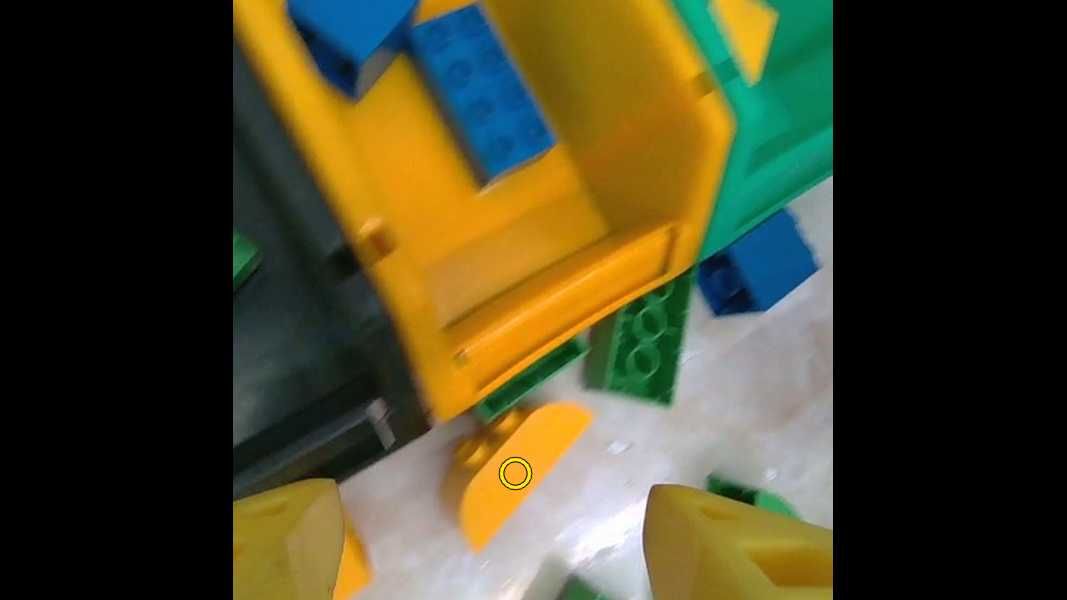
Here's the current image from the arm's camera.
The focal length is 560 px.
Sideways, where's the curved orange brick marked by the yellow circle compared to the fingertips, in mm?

7 mm to the right

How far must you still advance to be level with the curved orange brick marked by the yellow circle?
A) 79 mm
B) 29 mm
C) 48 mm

A

